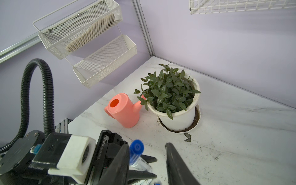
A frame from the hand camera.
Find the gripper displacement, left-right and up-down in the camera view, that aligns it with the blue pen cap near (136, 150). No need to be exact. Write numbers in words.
Left by ten millimetres, down by seventeen millimetres.
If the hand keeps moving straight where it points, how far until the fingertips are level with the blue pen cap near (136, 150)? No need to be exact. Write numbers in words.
Ten millimetres.
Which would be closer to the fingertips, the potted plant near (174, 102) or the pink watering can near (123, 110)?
The potted plant.
